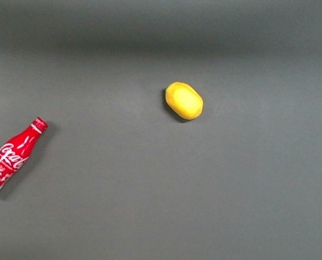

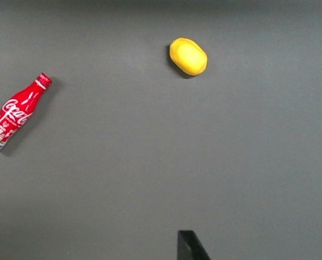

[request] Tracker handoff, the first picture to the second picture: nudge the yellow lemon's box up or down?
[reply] Up.
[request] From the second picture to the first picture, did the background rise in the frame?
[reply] No.
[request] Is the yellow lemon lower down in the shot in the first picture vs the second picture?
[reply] Yes.
